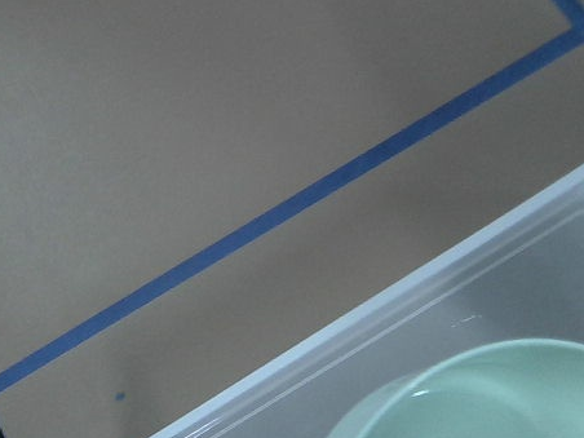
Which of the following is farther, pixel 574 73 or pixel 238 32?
pixel 238 32

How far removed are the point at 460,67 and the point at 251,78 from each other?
113 millimetres

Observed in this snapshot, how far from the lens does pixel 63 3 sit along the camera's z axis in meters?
0.372

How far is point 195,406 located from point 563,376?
196 mm

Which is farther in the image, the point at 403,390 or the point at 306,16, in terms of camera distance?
the point at 306,16

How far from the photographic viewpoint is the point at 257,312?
1.073 ft

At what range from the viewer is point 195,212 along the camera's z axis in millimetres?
341

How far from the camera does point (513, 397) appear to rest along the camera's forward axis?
0.223 metres

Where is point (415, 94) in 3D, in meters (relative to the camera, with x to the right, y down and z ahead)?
(0.065, -0.065, 0.327)

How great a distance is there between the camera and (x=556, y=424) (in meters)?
0.217

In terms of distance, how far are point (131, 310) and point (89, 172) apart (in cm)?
8.7

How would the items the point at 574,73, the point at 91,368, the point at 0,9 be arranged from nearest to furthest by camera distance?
the point at 574,73 → the point at 91,368 → the point at 0,9

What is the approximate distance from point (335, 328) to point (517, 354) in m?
0.062

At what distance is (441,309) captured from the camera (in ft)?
1.017

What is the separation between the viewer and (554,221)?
30.5 centimetres

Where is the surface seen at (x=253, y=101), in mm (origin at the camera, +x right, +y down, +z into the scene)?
(-22, -66, 342)

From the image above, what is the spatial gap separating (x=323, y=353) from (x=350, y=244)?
0.195 feet

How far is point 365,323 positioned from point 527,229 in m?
0.094

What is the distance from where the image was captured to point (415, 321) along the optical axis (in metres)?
0.311

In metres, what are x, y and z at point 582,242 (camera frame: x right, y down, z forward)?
(0.141, 0.012, 0.302)

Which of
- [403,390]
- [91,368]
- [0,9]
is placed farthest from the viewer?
[0,9]

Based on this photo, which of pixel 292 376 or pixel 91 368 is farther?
pixel 91 368

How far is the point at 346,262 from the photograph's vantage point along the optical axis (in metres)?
0.322
